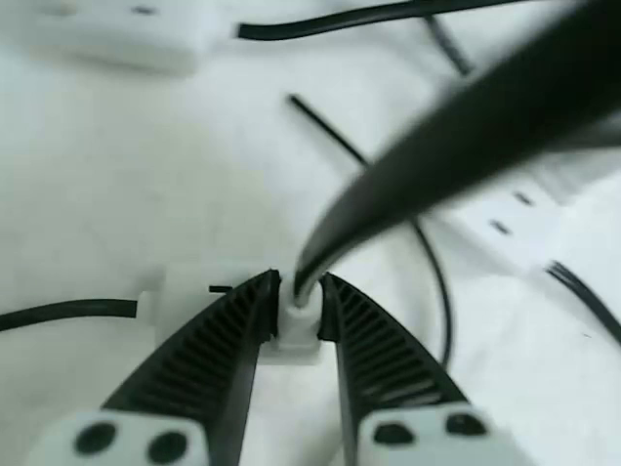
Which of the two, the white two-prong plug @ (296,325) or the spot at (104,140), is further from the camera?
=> The spot at (104,140).
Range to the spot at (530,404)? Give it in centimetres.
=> 15.6 cm.
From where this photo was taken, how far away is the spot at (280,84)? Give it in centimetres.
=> 15.5 cm.
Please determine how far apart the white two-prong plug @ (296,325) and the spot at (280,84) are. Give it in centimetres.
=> 8.5 cm.
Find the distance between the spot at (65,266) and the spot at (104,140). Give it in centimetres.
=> 4.3 cm.
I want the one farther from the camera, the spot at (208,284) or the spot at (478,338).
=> The spot at (478,338).
